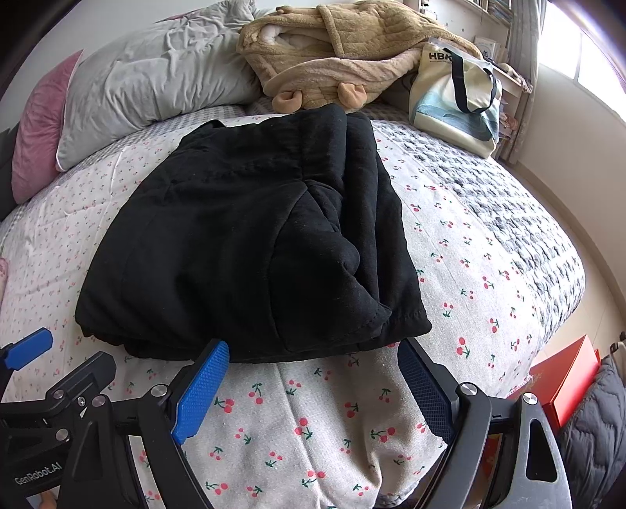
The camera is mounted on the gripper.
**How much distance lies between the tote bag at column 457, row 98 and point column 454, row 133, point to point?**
118 millimetres

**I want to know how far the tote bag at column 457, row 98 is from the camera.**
401 millimetres

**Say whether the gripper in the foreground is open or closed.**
It is open

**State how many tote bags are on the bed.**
One tote bag

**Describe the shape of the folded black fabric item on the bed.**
It is folded into a thick, roughly rectangular bundle.

